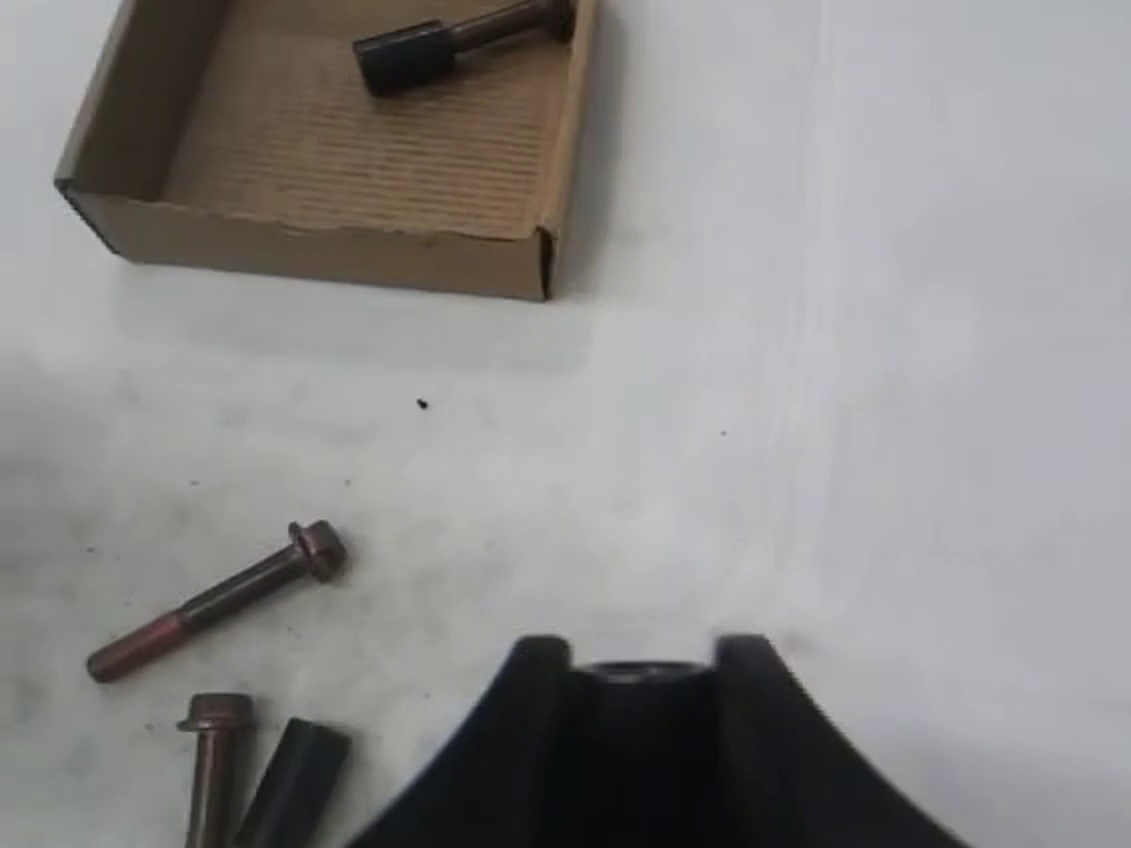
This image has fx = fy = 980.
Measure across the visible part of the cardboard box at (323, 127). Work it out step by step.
True size ≈ 15.5 cm
Edge pixels: (83, 104), (574, 151)
Apparent size = sqrt((574 - 83)^2 + (151 - 104)^2) = 493 px
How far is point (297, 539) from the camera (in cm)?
28.4
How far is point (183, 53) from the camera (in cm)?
35.5
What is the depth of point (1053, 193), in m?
0.358
